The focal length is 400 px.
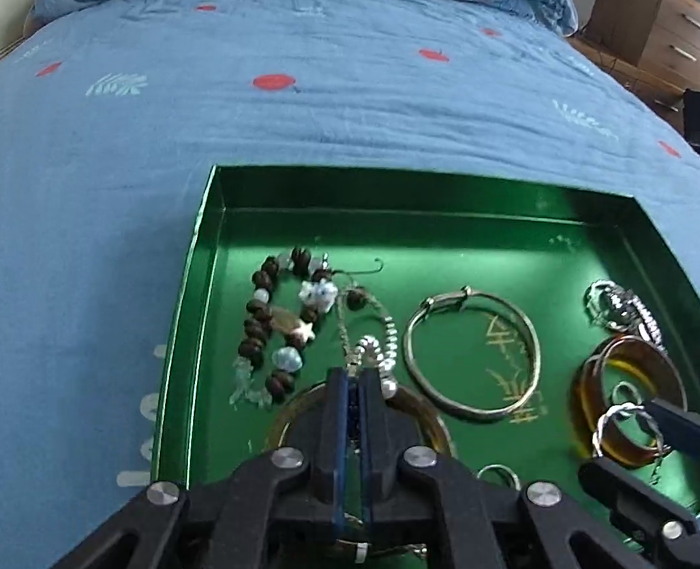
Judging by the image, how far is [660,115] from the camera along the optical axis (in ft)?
4.021

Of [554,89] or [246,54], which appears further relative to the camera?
[554,89]

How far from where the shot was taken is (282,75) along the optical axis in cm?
37.1

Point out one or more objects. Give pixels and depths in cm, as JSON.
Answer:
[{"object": "tray", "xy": [425, 198], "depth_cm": 23.7}]

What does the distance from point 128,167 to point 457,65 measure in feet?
1.400

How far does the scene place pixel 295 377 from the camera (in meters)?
0.170

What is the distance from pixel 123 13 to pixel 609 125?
905 millimetres

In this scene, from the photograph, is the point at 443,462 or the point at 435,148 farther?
the point at 435,148

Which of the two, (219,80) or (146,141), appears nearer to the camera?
(146,141)

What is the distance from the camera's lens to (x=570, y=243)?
248 millimetres

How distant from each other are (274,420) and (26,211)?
0.243 meters

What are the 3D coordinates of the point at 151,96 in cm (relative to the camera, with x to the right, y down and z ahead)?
(-19.5, -18.2, 32.7)

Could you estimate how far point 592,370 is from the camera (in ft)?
0.558

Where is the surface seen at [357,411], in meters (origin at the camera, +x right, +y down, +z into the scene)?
(0.002, 0.035, 0.105)

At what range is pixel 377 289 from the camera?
0.206 metres

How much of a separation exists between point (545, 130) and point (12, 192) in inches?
20.11

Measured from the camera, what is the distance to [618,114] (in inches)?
18.86

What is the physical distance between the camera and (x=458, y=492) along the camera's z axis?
0.223 feet
